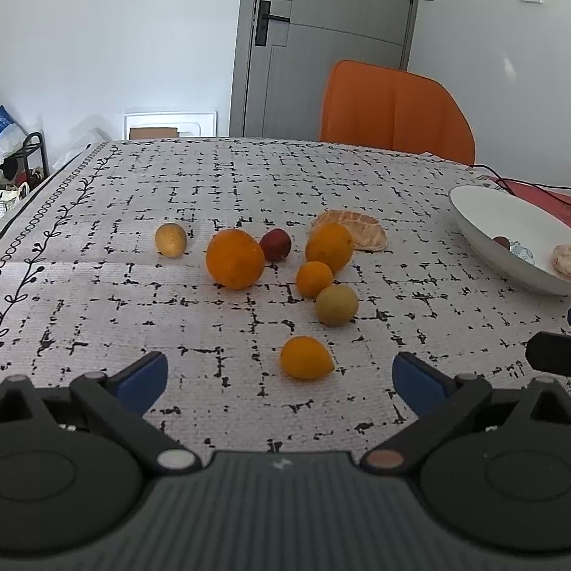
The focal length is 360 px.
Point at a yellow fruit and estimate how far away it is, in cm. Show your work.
Location: (304, 358)
Endpoints: (279, 358), (331, 358)
Size in the image = 331 - 279 = 52 px
True size ≈ 2.8 cm
Depth = focal length * true size / size in the image = 360 * 2.8 / 52 = 19.4 cm
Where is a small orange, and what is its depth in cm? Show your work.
Location: (233, 256)
Endpoints: (208, 246), (262, 272)
Size in the image = sqrt((262 - 208)^2 + (272 - 246)^2) = 60 px
True size ≈ 4.0 cm
Depth = focal length * true size / size in the image = 360 * 4.0 / 60 = 24.0 cm
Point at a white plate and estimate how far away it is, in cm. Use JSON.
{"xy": [485, 213], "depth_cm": 38.6}
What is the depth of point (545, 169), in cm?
86.3
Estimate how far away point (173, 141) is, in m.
0.520
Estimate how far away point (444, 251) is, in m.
0.323
